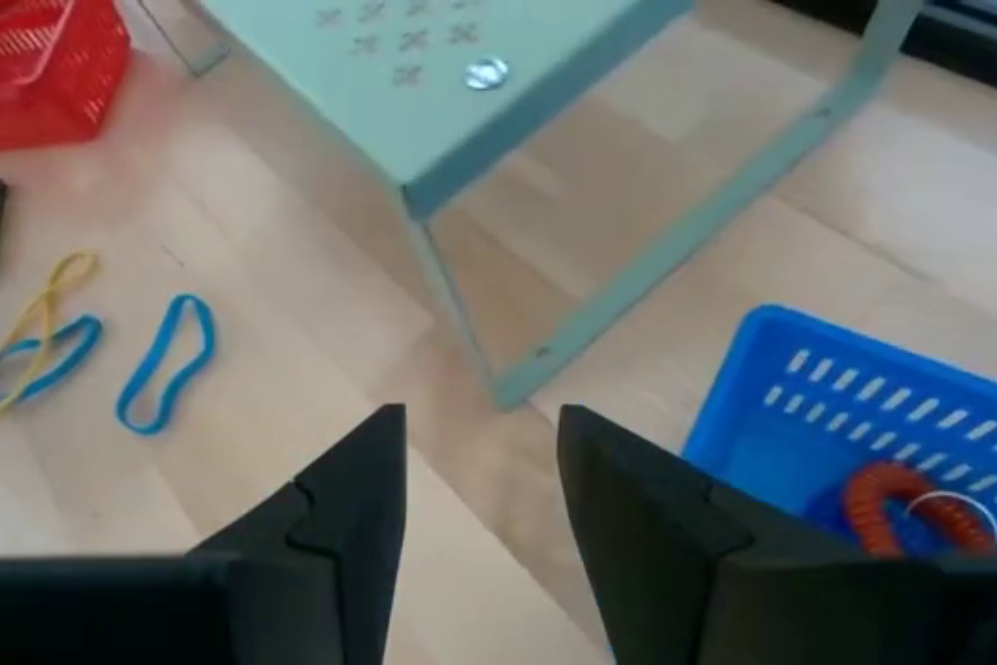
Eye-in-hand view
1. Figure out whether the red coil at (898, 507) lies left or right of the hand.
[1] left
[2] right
[2]
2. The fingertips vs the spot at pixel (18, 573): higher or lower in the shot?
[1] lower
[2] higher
[2]
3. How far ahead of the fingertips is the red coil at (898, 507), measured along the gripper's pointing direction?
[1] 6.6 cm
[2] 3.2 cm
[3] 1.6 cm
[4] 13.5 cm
[1]
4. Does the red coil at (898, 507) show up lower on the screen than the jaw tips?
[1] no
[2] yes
[2]
